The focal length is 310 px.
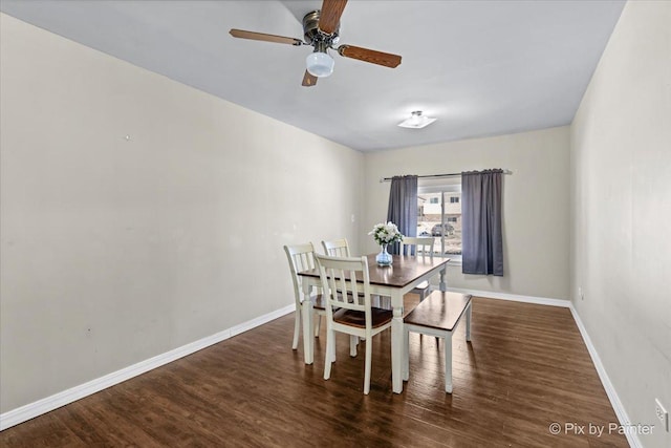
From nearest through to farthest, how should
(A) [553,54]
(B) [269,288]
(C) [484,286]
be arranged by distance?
(A) [553,54] → (B) [269,288] → (C) [484,286]

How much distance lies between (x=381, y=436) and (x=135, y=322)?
2117 mm

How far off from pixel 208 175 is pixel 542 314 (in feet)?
14.3

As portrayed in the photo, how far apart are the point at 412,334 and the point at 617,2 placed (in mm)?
3085

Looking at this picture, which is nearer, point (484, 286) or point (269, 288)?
point (269, 288)

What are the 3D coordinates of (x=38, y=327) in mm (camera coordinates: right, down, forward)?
(-1981, 692, 2057)

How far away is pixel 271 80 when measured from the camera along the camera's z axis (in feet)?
9.26

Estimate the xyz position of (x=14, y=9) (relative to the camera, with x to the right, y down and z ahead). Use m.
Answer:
(-1.97, -1.31, 1.89)

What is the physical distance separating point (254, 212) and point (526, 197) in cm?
388

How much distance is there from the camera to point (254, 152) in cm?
369

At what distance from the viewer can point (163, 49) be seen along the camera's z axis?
233cm

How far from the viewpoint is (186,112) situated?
2961mm

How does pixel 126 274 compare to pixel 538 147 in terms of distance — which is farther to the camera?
pixel 538 147

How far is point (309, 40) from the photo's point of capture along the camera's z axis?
206 centimetres

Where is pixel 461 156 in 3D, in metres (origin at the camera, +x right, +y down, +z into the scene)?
(2.05, -1.09, 5.00)

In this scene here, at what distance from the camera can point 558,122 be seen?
13.3 ft

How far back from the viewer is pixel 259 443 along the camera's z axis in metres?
1.75

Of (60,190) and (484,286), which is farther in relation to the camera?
(484,286)

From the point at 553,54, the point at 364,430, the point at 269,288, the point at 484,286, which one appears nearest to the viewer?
the point at 364,430

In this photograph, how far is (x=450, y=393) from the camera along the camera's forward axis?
86.4 inches

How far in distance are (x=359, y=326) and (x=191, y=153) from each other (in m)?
2.26

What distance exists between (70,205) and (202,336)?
1.64 m

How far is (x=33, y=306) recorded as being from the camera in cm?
204
